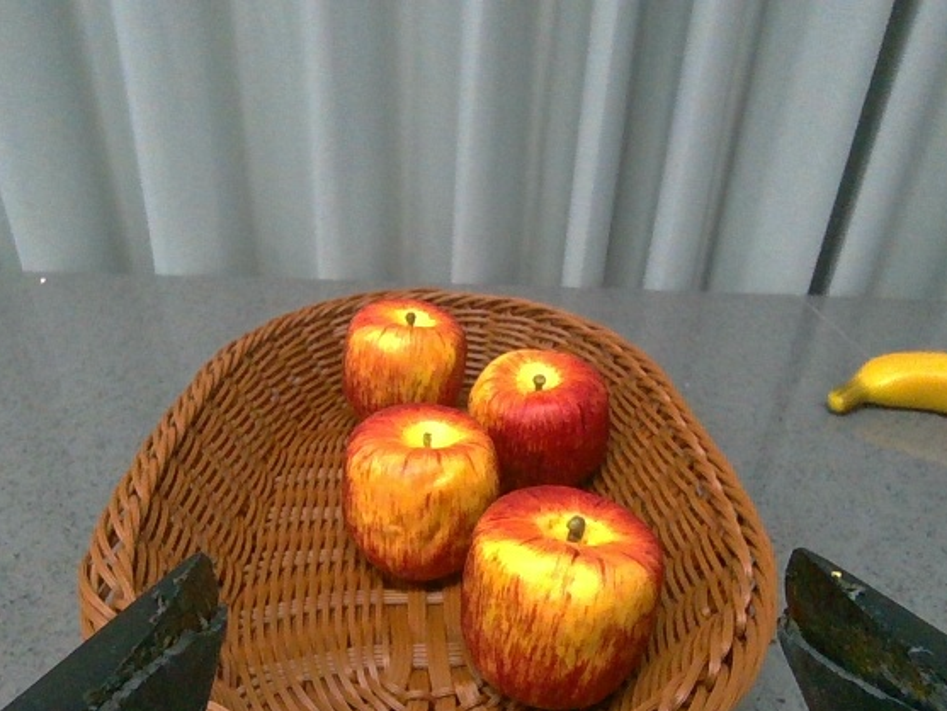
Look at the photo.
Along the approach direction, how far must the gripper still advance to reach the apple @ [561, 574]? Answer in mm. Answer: It's 73 mm.
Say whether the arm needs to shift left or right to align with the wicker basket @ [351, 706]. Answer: The answer is left.
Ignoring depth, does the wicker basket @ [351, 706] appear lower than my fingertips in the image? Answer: Yes.
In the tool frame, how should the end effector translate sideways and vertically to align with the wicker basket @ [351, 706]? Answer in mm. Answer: You'd move 37 mm to the left and 138 mm down.
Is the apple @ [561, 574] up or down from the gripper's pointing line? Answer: In the end effector's frame, pointing straight at the apple @ [561, 574] requires the gripper to move down.
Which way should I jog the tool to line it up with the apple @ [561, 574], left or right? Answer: Right, I think.
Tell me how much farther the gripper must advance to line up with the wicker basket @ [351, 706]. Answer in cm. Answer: Around 7.5 cm to go.
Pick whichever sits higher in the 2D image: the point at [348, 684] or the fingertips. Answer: The fingertips are higher in the 2D image.
